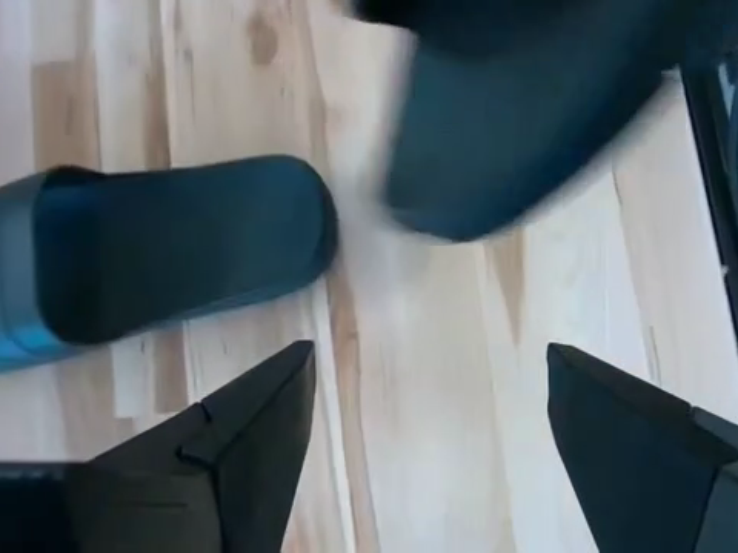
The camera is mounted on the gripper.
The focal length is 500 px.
Question: Let me check the distance from point [249, 467] to point [715, 231]. (in mm) Leave out the unit.
Answer: 314

Question: Point [608, 280] is how far from the camera? (in mm) Leave out the unit.
Answer: 286

Question: Point [286, 320] is how far from the camera? (in mm) Leave out the unit.
Answer: 301

Question: I'd like to know which is nearer the camera: point [634, 232] or point [249, 467].
Answer: point [249, 467]

